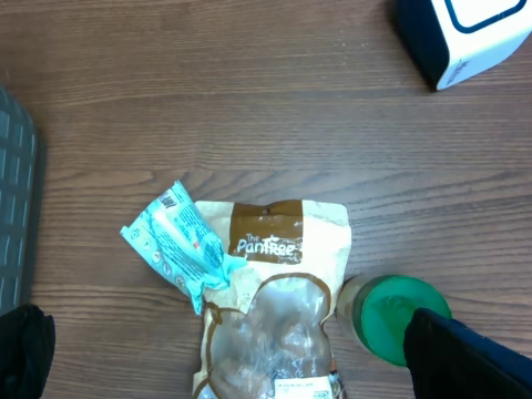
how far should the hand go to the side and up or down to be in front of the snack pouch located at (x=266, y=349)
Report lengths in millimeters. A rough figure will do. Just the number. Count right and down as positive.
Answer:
41, 182
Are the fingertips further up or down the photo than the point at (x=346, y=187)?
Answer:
down
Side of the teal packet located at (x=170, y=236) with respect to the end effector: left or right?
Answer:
left
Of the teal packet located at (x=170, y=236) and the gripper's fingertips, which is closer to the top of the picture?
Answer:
the teal packet located at (x=170, y=236)
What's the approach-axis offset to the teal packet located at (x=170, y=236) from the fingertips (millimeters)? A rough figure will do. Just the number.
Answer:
215
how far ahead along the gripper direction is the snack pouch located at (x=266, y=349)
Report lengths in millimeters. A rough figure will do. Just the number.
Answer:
153
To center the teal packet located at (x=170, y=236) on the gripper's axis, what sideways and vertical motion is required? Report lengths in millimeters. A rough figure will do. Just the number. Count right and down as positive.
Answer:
-46, 106
